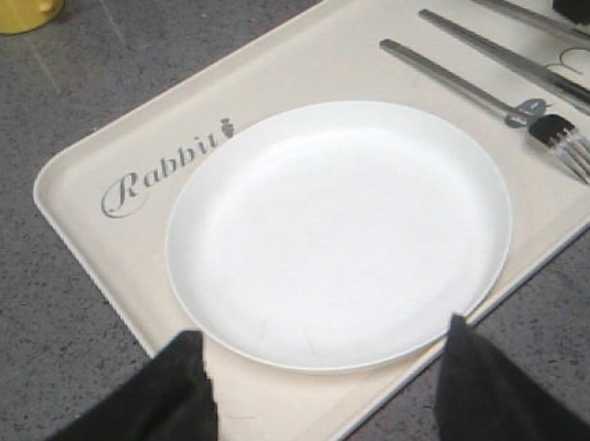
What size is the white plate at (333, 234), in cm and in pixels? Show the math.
Real size ≈ 18.1 cm
Edge pixels: (168, 236), (510, 236)
Size in the image = 510 - 168 = 342 px
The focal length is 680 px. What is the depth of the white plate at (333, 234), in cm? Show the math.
Distance = focal length × real size / size in the image = 680 × 18.1 / 342 = 36.0 cm
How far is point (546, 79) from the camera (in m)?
0.435
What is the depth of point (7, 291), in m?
0.385
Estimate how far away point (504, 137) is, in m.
0.408
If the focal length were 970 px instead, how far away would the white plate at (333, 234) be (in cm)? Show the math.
Distance = focal length × real size / size in the image = 970 × 18.1 / 342 = 51.3 cm
